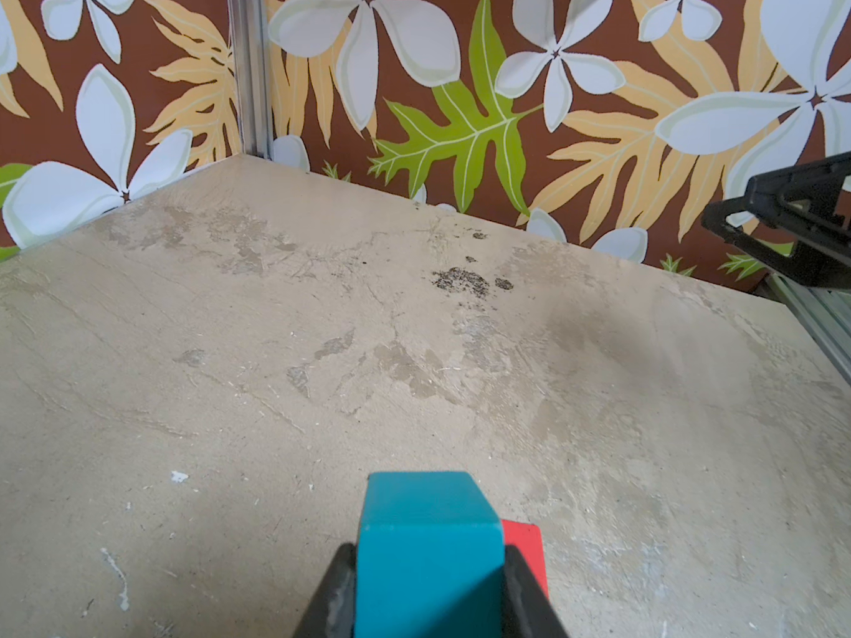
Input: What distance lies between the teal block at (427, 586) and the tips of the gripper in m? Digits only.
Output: 0.023
